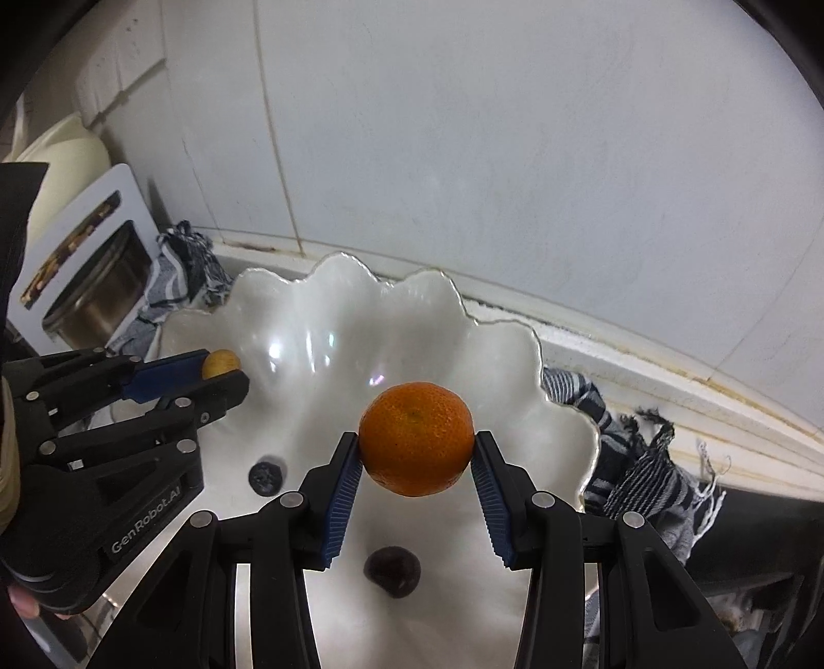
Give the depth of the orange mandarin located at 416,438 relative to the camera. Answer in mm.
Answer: The camera is 104 mm from the orange mandarin located at 416,438.
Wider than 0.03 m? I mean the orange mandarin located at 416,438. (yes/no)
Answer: yes
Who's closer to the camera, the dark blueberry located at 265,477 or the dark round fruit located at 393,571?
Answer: The dark round fruit sits closer.
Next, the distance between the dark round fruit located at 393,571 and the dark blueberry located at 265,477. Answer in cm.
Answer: 9.3 cm or so.
